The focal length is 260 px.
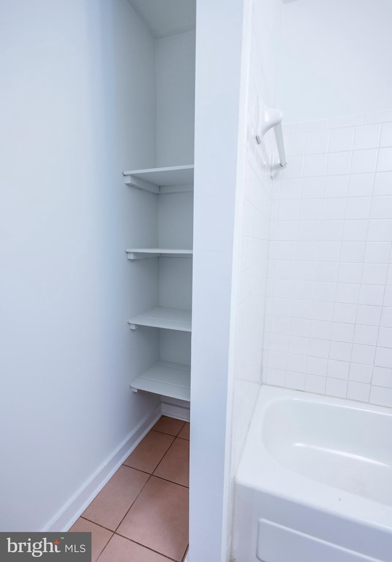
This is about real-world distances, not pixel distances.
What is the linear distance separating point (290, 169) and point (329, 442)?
1.59 m

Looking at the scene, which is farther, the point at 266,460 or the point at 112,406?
the point at 112,406

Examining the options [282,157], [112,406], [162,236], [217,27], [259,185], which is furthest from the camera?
[162,236]

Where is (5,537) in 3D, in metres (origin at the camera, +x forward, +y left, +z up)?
(0.92, 0.69, -0.92)

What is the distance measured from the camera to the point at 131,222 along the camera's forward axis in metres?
1.51

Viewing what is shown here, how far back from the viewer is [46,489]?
3.52 feet

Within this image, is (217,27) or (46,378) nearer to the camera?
(217,27)

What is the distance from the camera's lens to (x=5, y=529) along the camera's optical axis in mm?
919

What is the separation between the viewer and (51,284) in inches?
41.1

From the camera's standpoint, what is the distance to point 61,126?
103 centimetres

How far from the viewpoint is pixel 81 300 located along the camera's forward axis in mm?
1189

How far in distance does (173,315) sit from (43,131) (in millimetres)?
1136

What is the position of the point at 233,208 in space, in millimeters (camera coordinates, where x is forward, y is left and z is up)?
(710, -103, 202)

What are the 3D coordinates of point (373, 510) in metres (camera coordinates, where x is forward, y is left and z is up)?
(0.86, -0.60, -0.78)

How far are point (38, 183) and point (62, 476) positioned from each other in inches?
49.8

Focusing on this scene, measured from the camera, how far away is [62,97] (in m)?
1.02

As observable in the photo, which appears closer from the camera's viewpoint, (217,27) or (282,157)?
(217,27)

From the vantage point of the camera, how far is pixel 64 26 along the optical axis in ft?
3.28

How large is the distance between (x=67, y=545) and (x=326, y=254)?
1.83 metres

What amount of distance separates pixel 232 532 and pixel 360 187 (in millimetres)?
1708

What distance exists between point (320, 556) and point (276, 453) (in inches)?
20.6

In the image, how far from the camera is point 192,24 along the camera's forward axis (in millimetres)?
1494

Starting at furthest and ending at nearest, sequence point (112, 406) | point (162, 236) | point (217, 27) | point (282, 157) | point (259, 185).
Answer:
point (162, 236)
point (112, 406)
point (282, 157)
point (259, 185)
point (217, 27)
